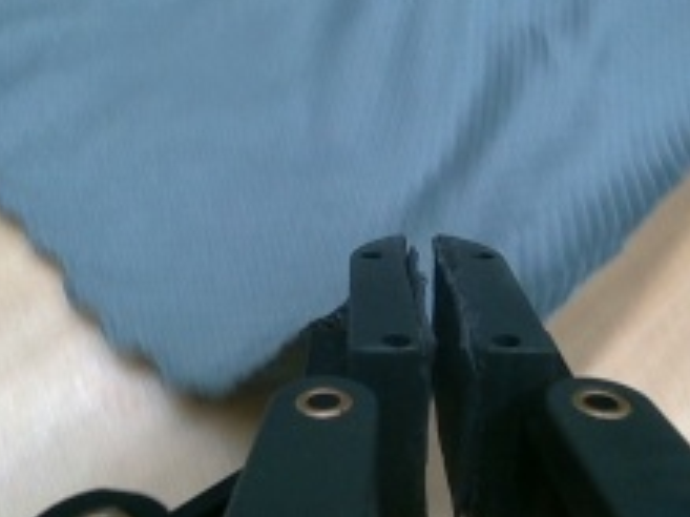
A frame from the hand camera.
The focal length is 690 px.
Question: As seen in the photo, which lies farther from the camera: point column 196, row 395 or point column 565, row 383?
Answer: point column 196, row 395

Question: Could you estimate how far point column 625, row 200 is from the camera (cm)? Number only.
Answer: 15.7

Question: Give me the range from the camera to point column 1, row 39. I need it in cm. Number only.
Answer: 16.6

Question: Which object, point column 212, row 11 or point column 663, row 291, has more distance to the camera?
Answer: point column 212, row 11

